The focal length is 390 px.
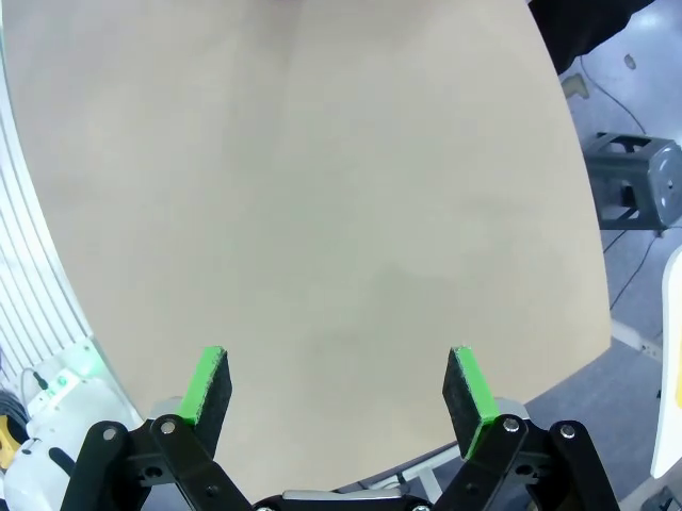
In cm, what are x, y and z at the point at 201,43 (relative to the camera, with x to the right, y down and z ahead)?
(-14.0, -21.7, 31.8)

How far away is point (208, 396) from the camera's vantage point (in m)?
0.105

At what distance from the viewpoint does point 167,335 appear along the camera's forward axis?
37.0 centimetres

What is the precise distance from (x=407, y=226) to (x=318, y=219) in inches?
3.52

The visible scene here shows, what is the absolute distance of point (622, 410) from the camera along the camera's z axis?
5.343ft

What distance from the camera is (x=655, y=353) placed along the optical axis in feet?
2.092

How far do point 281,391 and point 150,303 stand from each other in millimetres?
168

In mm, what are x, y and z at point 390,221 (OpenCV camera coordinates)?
(46, -41, 377)

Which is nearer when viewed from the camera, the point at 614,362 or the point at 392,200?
the point at 392,200

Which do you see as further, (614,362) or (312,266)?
(614,362)

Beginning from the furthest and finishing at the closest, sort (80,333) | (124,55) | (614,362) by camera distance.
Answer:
(614,362)
(80,333)
(124,55)

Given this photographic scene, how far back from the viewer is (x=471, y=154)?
1.227ft

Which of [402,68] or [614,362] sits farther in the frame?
[614,362]

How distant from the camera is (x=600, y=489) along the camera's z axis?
6.4cm

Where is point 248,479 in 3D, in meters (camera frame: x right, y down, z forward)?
(-0.118, 0.270, 0.417)

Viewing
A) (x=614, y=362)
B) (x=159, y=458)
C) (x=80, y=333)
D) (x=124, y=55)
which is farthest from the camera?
(x=614, y=362)

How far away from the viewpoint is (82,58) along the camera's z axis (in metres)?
0.299

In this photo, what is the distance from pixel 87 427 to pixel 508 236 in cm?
58.3

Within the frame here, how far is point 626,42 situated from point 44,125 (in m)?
2.036

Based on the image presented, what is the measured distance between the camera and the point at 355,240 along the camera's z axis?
0.376 metres

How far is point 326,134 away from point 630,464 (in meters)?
2.789

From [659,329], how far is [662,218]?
0.986m

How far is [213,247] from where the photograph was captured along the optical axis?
0.359m
